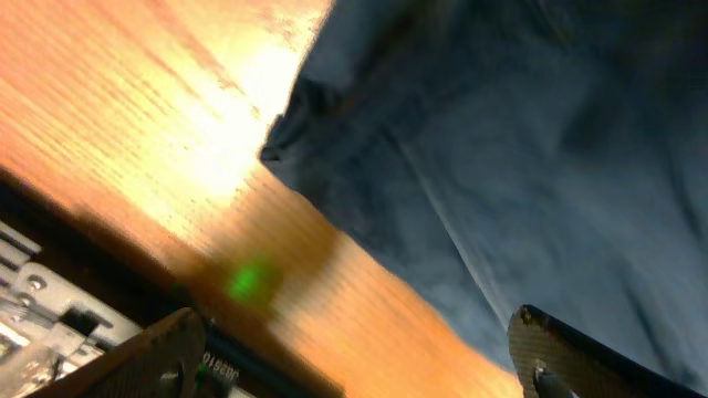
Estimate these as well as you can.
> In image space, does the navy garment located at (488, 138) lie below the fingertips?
No
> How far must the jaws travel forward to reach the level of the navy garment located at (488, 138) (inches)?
2.6 inches
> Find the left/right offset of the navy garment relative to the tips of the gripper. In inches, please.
Right: 2.1 inches
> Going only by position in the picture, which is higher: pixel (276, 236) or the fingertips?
Pixel (276, 236)
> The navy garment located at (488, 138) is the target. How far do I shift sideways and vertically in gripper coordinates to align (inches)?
Right: 2.1 inches / up: 1.2 inches
